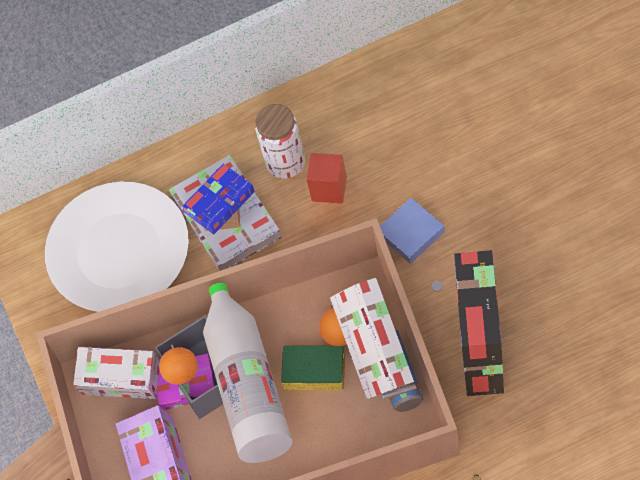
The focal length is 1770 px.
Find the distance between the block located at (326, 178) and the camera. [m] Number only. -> 3.06
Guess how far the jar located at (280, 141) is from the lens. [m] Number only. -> 3.04
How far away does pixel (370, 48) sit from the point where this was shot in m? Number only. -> 3.26
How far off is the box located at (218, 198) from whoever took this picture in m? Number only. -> 3.06
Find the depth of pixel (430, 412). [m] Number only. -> 2.93
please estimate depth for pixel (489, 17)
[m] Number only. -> 3.26
